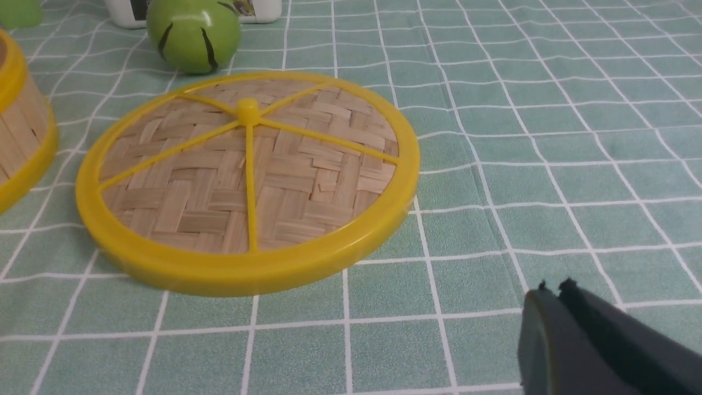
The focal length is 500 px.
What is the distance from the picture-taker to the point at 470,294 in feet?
0.878

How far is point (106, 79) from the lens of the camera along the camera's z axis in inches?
17.59

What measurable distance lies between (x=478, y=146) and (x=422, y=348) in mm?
176

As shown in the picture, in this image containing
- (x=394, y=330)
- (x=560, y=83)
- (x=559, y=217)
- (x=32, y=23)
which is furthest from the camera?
(x=32, y=23)

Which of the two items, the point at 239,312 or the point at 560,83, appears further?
the point at 560,83

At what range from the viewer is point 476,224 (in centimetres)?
30.6

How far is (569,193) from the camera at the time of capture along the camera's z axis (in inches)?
12.84

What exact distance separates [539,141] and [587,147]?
3.3 cm

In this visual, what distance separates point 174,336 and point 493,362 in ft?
0.519

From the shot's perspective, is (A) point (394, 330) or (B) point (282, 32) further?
(B) point (282, 32)

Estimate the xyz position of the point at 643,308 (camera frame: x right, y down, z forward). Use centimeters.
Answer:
(15.1, 5.6, 25.9)

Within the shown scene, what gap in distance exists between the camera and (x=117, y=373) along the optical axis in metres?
0.238

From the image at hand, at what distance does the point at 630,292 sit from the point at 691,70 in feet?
0.941

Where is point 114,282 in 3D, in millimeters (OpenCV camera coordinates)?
(-132, 45, 278)

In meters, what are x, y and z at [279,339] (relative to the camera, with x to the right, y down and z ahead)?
(-0.036, 0.069, 0.249)

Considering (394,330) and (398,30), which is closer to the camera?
(394,330)

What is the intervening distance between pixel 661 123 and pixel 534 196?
14.4 cm

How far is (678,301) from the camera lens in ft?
0.861

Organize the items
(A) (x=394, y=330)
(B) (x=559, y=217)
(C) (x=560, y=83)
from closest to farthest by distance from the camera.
(A) (x=394, y=330), (B) (x=559, y=217), (C) (x=560, y=83)

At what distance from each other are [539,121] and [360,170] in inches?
6.51

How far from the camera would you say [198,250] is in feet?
0.878

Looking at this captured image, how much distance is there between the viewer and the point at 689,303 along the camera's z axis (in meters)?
0.261

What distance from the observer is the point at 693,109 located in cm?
39.8
